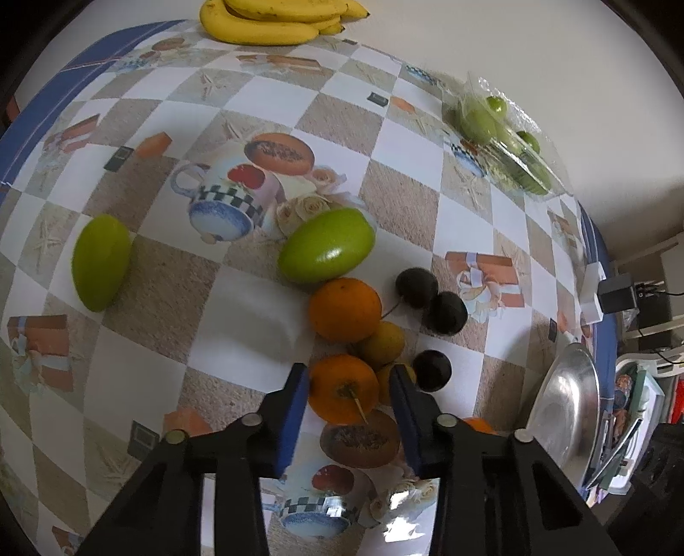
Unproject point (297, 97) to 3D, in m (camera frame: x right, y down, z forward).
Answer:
(-0.044, -0.181, 0.179)

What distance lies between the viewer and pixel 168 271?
0.420ft

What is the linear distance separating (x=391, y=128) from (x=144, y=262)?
0.23 m

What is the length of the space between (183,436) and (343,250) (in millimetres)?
108

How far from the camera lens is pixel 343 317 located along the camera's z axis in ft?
0.41

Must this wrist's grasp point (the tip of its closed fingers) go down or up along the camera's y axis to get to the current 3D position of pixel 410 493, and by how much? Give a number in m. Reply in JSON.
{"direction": "down", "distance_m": 0.101}

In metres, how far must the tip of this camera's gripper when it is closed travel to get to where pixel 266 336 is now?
0.05

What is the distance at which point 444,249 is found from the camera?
19.2cm

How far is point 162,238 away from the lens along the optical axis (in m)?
0.13

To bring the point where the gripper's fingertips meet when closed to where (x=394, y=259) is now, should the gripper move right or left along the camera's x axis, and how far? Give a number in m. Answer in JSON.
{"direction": "right", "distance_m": 0.033}

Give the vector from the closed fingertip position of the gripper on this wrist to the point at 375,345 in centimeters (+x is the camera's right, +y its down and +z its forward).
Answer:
(1.6, -1.1, 0.8)

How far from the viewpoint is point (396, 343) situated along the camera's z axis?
0.14 m

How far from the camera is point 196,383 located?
12.2 cm

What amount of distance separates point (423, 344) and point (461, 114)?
0.852 feet

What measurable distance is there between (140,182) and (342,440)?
0.716 ft

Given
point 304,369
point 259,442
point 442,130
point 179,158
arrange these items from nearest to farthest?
1. point 259,442
2. point 304,369
3. point 179,158
4. point 442,130

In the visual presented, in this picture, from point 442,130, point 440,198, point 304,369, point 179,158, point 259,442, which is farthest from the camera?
point 442,130

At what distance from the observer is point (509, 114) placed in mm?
250

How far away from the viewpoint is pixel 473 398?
17.6 centimetres

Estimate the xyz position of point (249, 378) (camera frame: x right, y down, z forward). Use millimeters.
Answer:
(-53, 42, 133)

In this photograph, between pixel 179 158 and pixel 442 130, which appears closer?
pixel 179 158

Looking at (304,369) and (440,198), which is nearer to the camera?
(304,369)

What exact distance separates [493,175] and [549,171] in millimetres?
76

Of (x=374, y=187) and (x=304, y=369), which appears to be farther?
(x=374, y=187)

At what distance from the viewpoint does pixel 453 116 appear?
252 millimetres

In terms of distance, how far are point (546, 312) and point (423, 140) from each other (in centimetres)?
22.2

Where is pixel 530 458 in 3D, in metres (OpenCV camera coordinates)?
(0.055, 0.047, 0.053)
